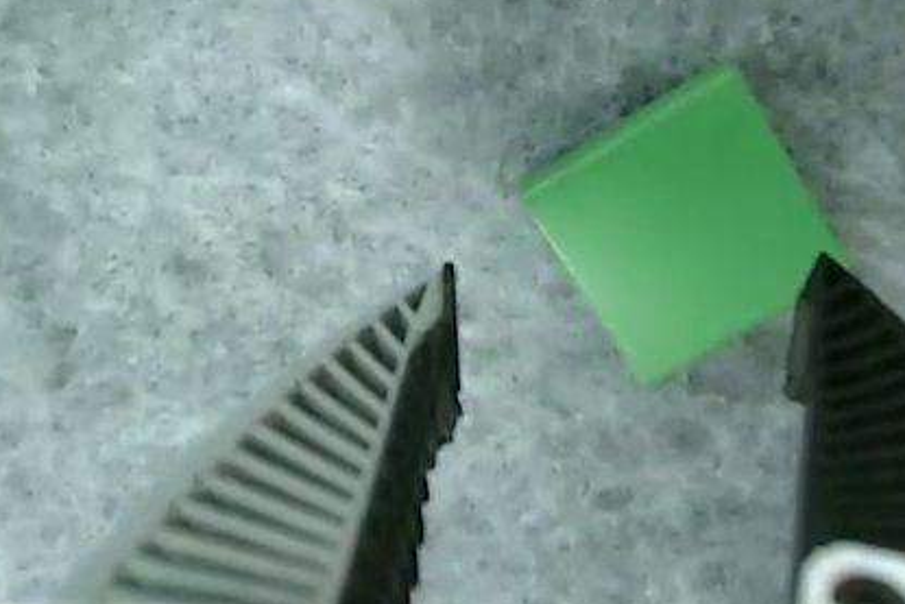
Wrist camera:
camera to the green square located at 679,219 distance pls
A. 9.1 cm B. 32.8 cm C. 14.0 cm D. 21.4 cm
C
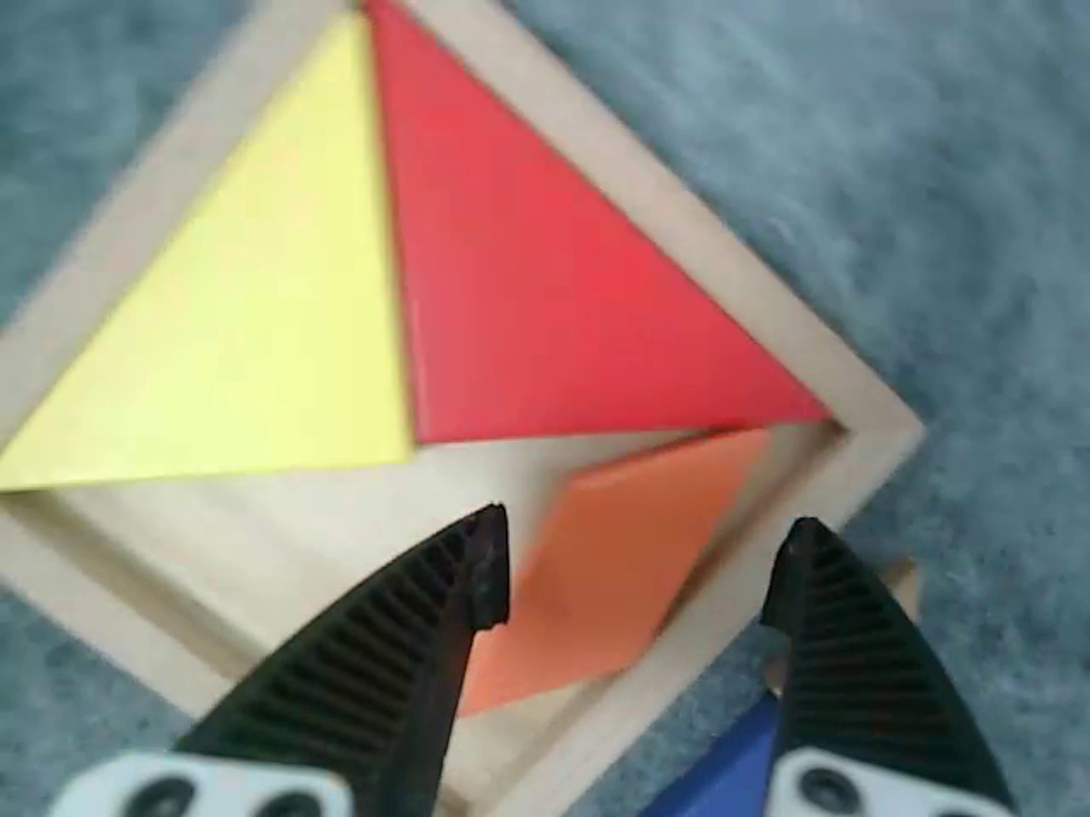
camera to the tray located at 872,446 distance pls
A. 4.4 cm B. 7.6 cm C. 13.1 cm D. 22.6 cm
C
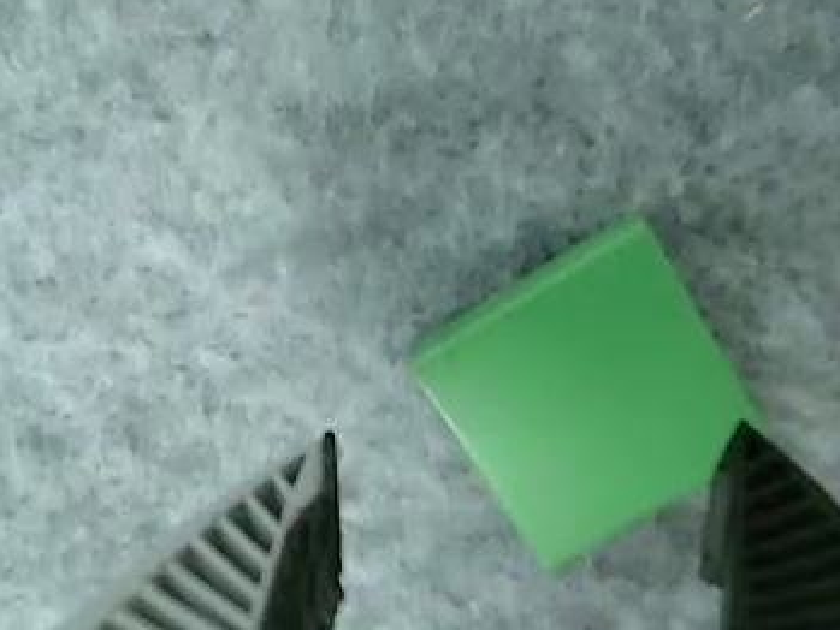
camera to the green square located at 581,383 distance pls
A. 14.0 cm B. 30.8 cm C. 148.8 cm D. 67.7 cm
A
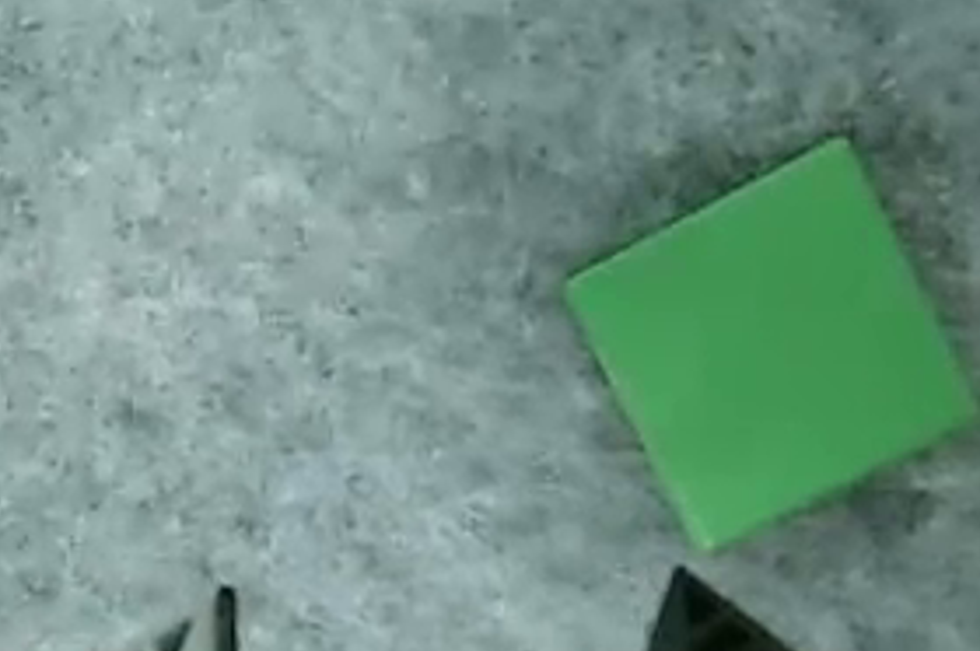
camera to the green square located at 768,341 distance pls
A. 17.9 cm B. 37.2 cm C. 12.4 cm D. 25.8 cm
A
